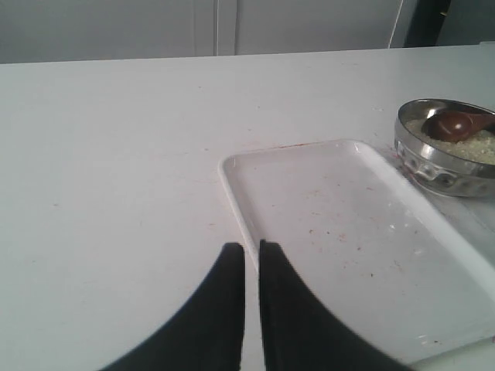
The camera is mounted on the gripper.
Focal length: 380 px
Query: Which of the tray @ (348, 232) and the bowl @ (437, 170) is closer to the fingertips of the robot arm?
Result: the tray
